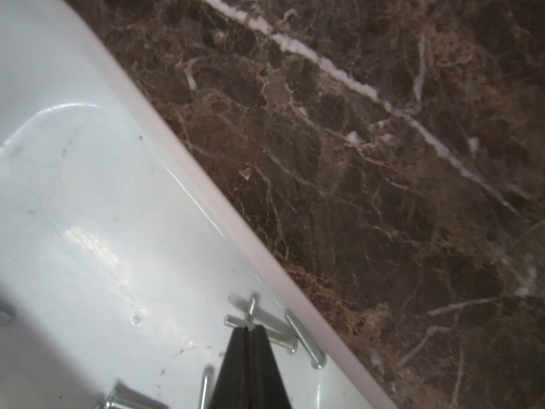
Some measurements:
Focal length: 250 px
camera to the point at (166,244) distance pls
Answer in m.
0.129
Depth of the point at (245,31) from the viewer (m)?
0.130
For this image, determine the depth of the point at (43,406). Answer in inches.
4.7
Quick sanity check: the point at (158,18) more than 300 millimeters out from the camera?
no
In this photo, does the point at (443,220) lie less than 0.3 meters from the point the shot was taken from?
yes
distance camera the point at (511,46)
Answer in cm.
15.7
